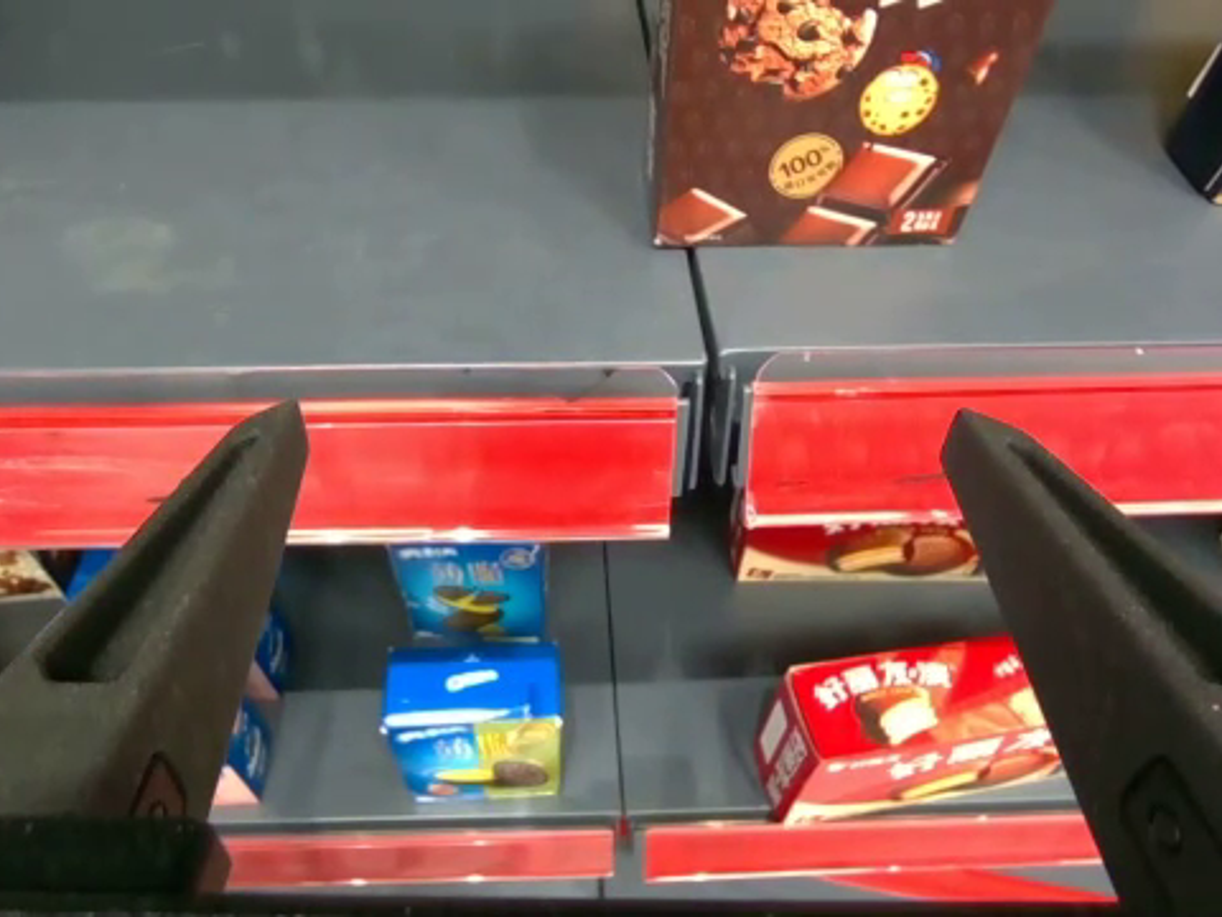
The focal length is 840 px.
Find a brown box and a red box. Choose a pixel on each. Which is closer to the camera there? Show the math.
Brown box: at (833, 100), depth: about 21.0 cm
Red box: at (899, 727), depth: about 47.8 cm
Comparison: 21.0 < 47.8
Closer: brown box
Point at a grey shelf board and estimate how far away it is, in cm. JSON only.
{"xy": [126, 189], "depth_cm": 26.5}
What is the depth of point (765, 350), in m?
0.22
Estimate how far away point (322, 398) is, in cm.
22.0
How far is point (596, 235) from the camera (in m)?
0.25
